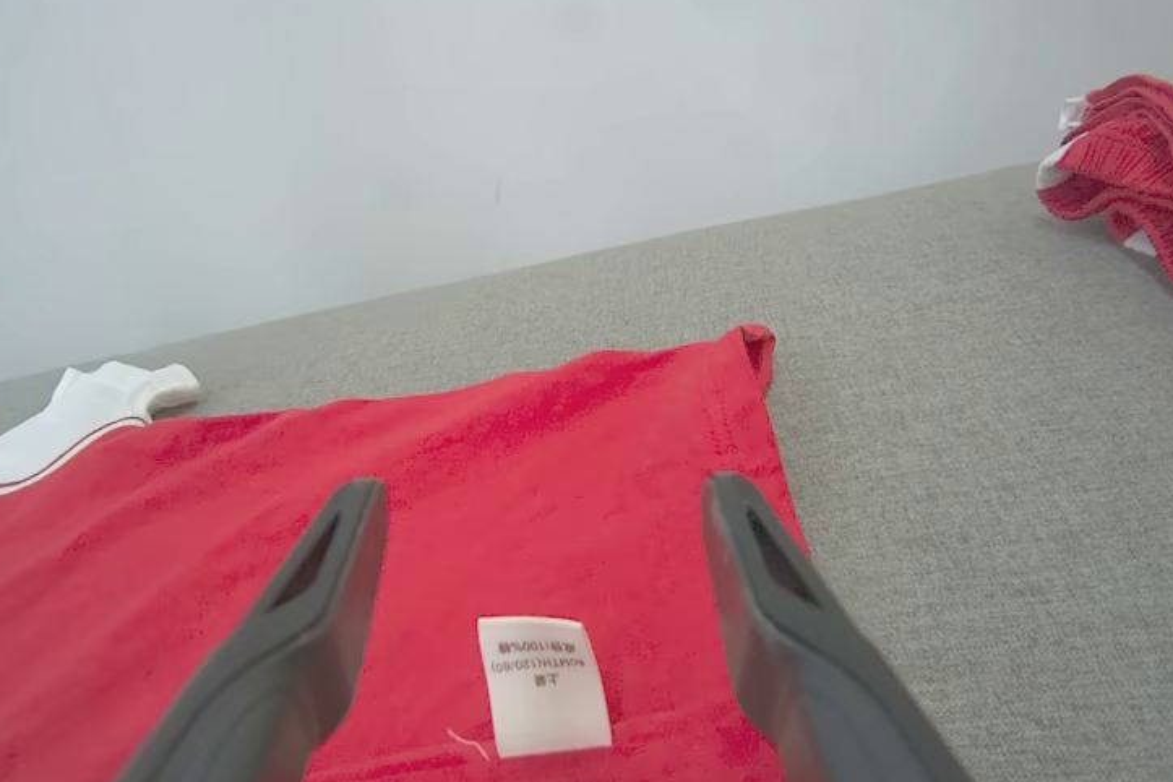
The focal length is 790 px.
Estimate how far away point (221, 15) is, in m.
0.535
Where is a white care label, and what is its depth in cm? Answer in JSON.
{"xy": [545, 691], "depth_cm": 17.7}
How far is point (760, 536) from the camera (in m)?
0.099
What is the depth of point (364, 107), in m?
0.564
